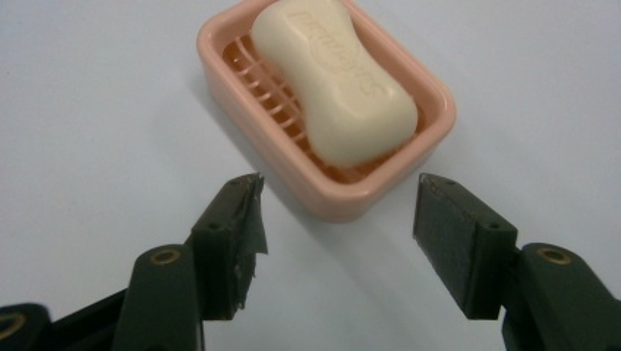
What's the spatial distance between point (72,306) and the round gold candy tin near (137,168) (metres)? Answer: I can't spot any round gold candy tin.
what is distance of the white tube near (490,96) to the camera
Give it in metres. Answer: I can't see the white tube here.
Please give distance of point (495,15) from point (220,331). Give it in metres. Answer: 0.255 meters
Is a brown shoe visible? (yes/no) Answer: no
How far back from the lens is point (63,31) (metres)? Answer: 0.192 meters
